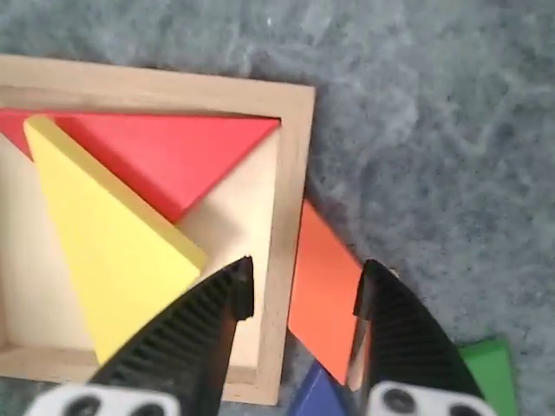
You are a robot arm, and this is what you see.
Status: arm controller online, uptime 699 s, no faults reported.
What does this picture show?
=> A dark gripper is above a gray surface with a shallow wooden tray and brightly colored flat puzzle pieces in and around it.
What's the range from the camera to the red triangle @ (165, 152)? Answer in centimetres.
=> 13.1cm
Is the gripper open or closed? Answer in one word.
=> Open
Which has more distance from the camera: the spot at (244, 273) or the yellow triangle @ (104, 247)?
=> the yellow triangle @ (104, 247)
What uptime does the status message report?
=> 699 s
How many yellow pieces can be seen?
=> There is one yellow piece.
